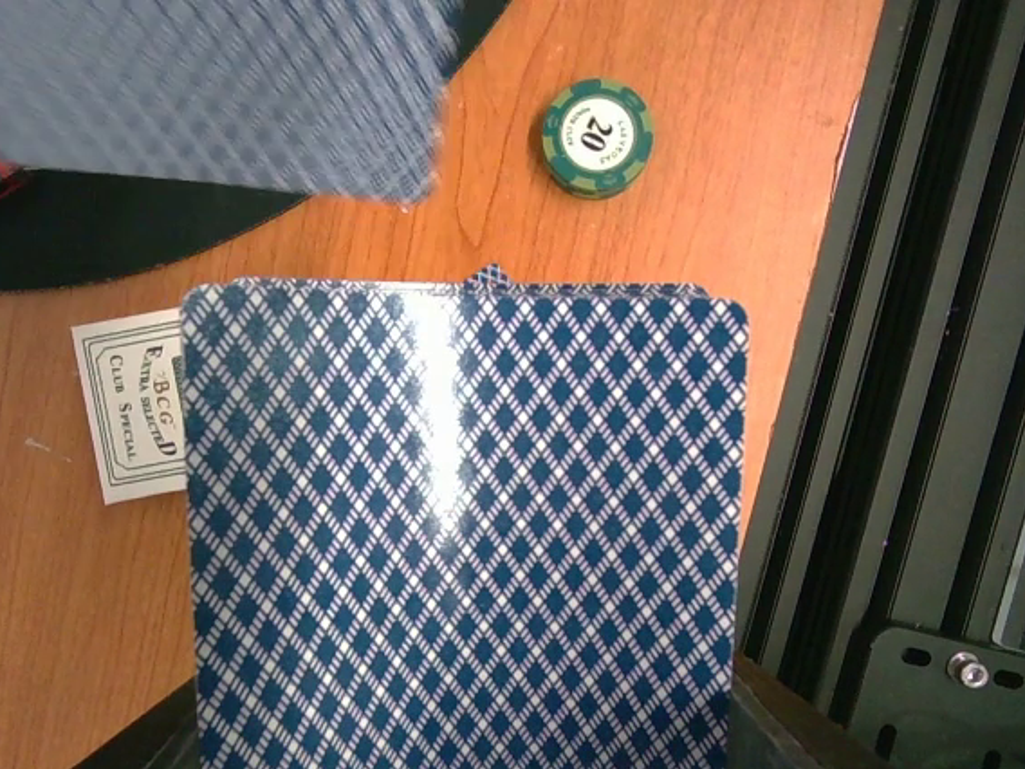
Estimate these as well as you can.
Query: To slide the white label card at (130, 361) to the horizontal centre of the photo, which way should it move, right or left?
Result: right
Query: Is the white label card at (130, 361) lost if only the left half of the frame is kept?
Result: no
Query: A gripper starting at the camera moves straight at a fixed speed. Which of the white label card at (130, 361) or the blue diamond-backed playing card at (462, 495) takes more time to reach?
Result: the white label card
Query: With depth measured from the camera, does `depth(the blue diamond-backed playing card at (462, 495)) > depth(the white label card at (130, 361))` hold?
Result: no
